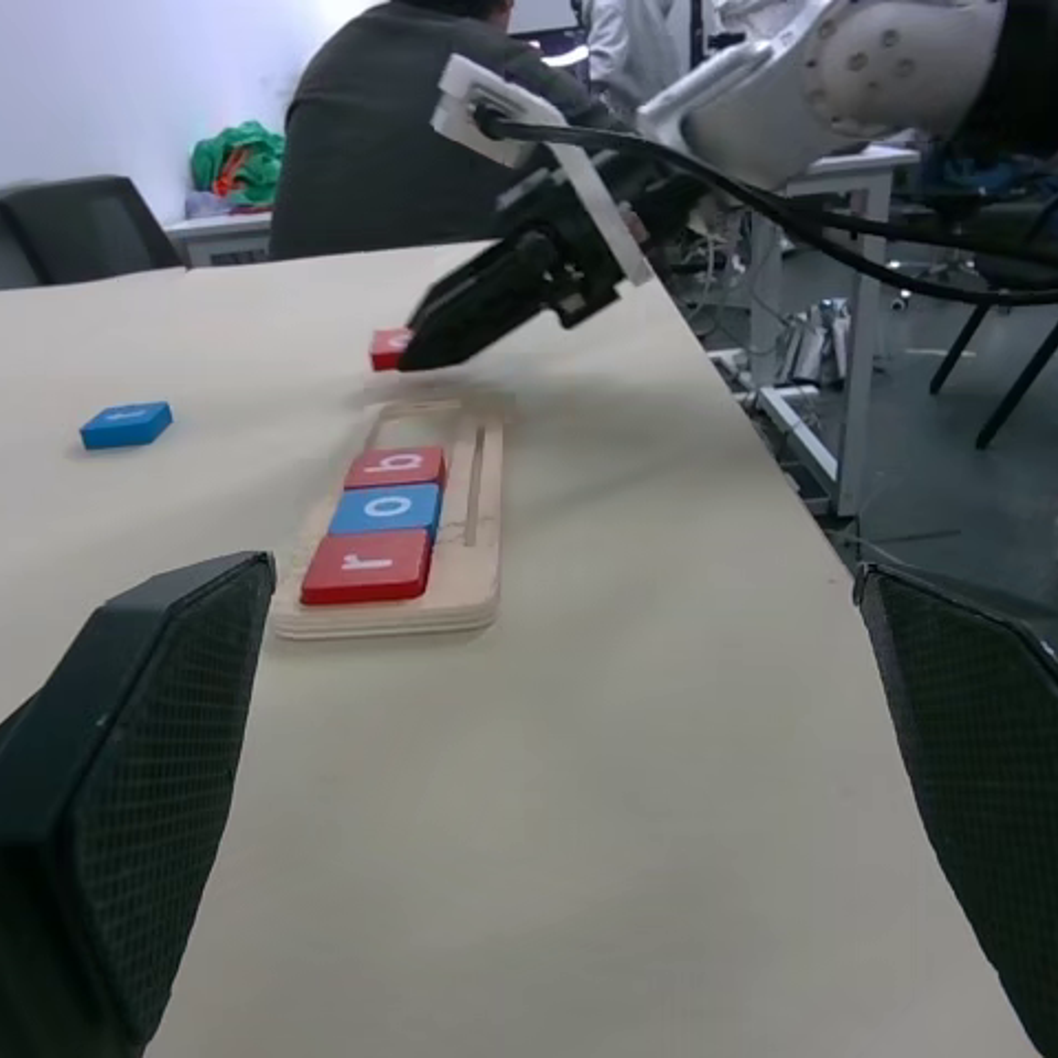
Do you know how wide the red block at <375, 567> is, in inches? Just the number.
1.3
